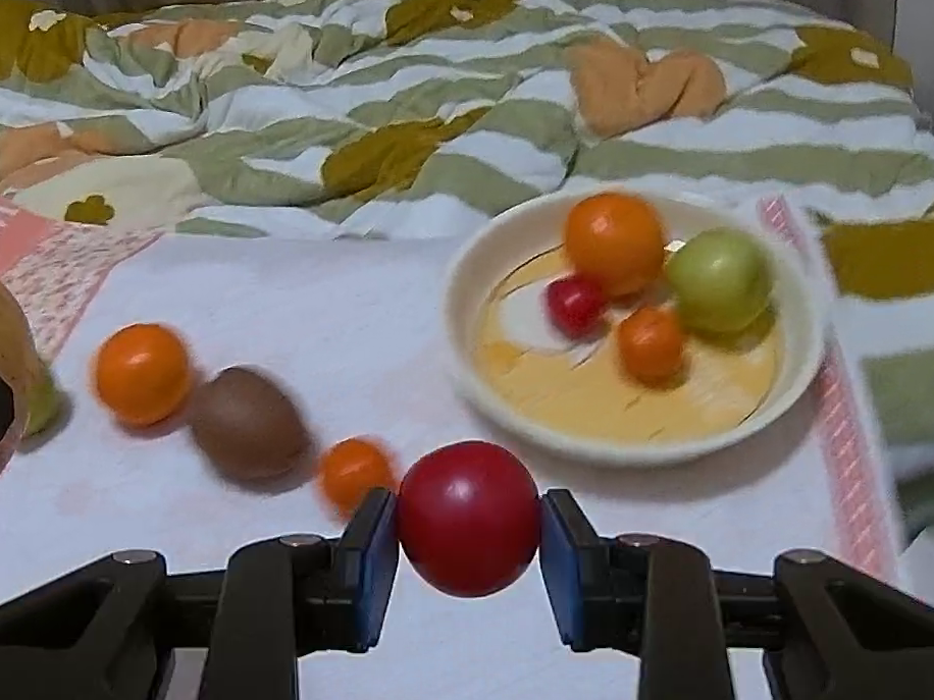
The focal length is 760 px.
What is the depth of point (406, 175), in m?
0.831
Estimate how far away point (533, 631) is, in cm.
29.2
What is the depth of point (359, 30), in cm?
115.7
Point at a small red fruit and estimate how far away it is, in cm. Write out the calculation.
Pixel: (469, 531)
Edges: (469, 441), (469, 597)
Span in the image = 597 - 441 = 156 px
True span ~ 2.9 cm
Distance from the camera = focal length * true span / span in the image = 760 * 2.9 / 156 = 14.1 cm
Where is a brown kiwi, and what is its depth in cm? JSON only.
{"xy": [250, 424], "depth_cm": 34.4}
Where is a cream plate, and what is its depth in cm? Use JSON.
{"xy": [790, 373], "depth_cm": 34.7}
